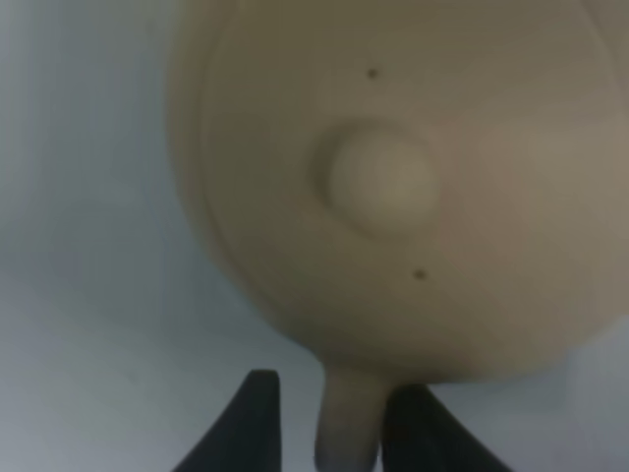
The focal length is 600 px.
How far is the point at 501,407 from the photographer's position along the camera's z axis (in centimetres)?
15.4

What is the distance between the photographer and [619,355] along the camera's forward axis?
0.142m

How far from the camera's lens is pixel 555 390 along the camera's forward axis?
14.9cm

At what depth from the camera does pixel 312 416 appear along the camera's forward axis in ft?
0.542

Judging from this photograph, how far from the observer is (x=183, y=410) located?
17.3 cm

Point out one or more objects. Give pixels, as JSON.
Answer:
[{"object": "teapot", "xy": [393, 187]}]

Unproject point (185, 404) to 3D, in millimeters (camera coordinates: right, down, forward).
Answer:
(-37, 49, 172)

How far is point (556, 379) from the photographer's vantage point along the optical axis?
148mm

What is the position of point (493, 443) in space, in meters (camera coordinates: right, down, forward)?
(0.047, 0.055, 0.158)

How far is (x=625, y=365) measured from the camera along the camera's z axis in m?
0.143

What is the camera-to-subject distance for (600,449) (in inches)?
5.96
